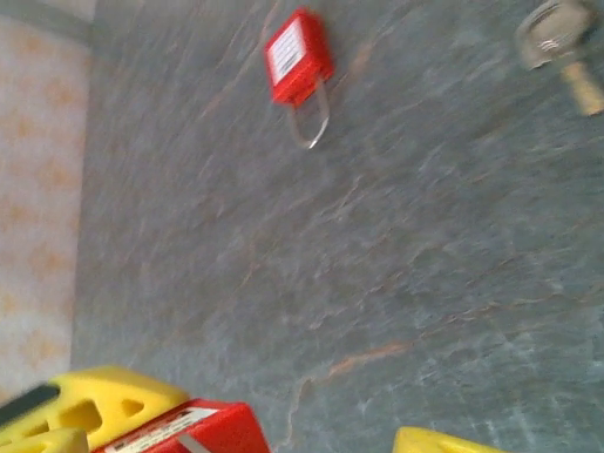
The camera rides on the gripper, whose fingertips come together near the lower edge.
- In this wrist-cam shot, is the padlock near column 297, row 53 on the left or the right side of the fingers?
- Right.
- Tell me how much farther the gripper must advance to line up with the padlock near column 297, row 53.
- ~0.248 m.
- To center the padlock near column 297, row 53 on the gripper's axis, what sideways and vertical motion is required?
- Right by 0.035 m, up by 0.074 m.
